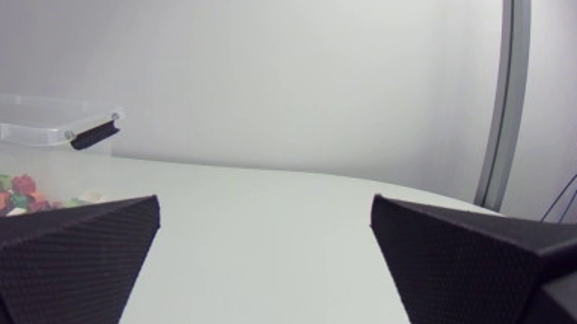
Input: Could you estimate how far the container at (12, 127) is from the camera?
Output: 258mm
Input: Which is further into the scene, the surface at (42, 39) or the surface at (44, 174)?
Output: the surface at (42, 39)
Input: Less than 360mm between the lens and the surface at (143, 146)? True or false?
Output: false
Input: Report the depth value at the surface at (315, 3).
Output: 732mm
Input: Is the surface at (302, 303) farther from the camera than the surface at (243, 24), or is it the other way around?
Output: the surface at (243, 24)
